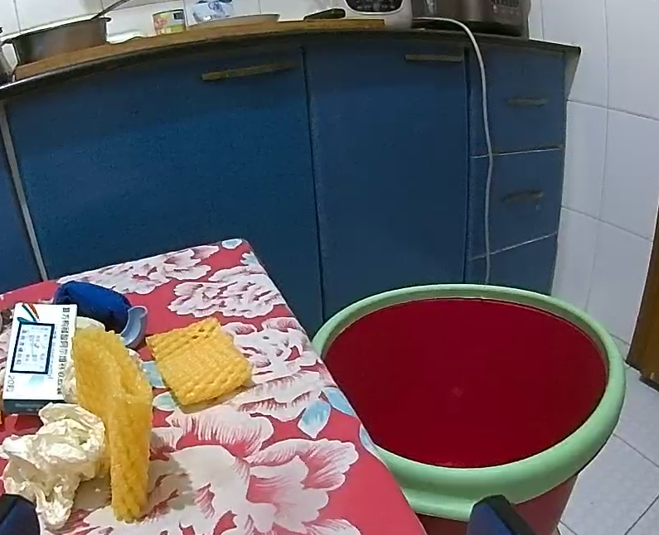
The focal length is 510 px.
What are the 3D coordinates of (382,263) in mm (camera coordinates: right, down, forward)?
(105, -9, 1010)

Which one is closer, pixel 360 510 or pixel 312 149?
pixel 360 510

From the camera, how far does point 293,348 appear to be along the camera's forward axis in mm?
367

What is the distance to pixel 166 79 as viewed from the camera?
681 mm

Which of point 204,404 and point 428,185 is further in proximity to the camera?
point 428,185

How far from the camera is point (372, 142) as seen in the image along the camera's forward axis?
0.908 m

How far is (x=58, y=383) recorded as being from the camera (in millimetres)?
297

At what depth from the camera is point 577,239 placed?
1.298m

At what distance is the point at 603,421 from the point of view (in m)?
0.284

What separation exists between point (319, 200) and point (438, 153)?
0.940 ft

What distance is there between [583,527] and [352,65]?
914mm

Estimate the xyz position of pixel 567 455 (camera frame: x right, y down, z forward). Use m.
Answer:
(0.148, 0.106, 0.271)

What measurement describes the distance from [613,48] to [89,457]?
4.340 feet

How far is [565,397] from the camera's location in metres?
0.429

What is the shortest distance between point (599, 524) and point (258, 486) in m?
0.833

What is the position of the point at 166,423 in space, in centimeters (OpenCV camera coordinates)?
(-10.1, 9.6, 29.3)

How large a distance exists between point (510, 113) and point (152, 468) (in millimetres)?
1084

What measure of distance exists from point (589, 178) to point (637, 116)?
0.745 feet

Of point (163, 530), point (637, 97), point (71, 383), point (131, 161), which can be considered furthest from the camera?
point (637, 97)

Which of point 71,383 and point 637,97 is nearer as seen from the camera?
point 71,383

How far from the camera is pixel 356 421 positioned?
0.947ft

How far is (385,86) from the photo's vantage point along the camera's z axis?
884 mm

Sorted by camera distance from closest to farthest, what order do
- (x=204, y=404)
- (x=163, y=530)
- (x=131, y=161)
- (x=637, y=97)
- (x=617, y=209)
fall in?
(x=163, y=530) < (x=204, y=404) < (x=131, y=161) < (x=637, y=97) < (x=617, y=209)
